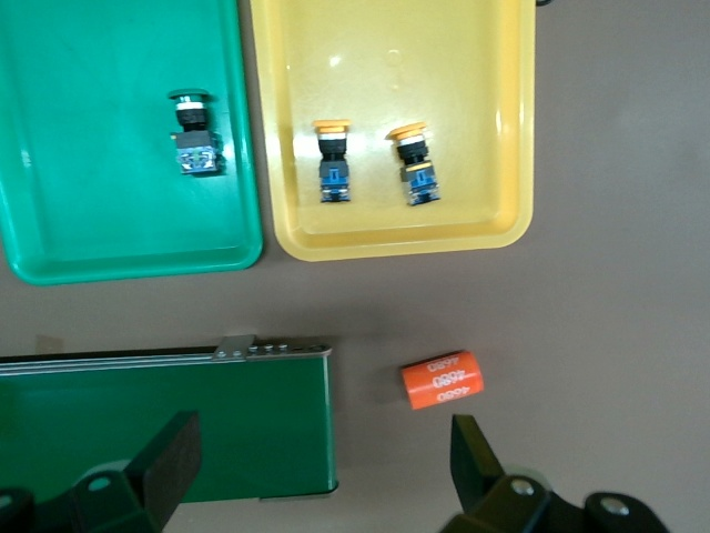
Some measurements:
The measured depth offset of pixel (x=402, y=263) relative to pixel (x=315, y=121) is 0.064 m.
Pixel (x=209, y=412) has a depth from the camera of 0.417 m.
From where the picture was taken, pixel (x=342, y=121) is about 0.404 m away.
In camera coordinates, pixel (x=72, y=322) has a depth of 0.461 m.
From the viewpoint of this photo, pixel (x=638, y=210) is 0.473 m away.
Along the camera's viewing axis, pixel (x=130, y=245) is 0.450 m out.
